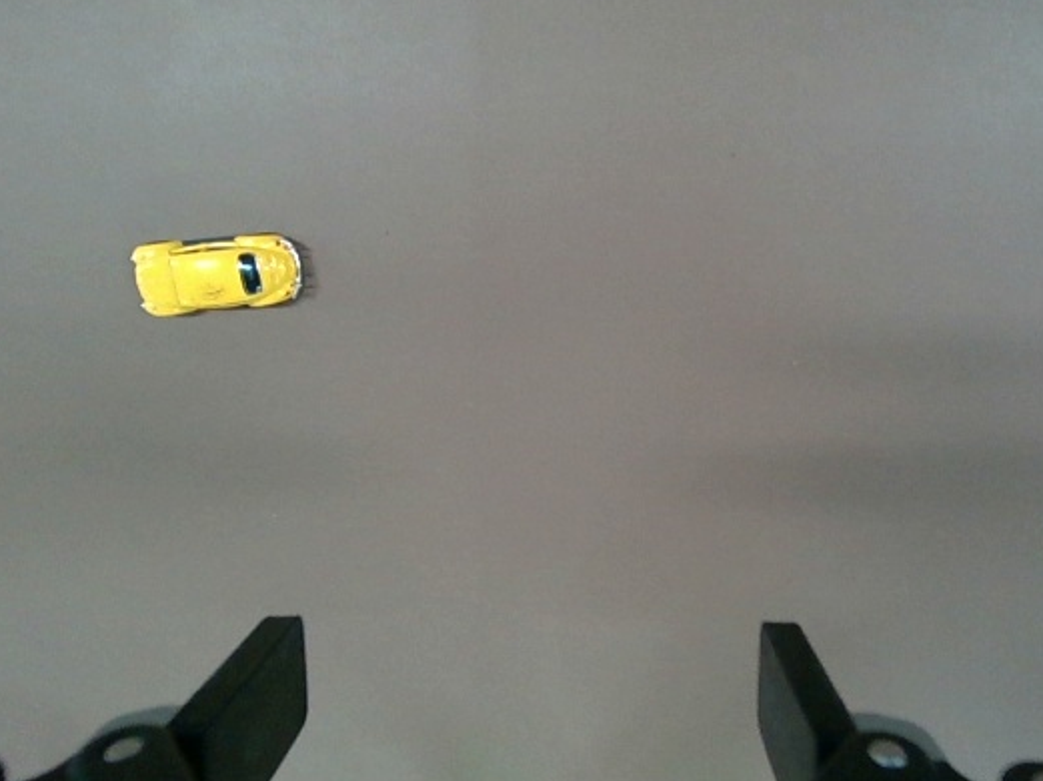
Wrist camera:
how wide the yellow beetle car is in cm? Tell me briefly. roughly 4.2 cm
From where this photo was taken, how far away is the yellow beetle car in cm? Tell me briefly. About 47.8 cm from the camera.
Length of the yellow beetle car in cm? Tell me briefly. around 10.4 cm
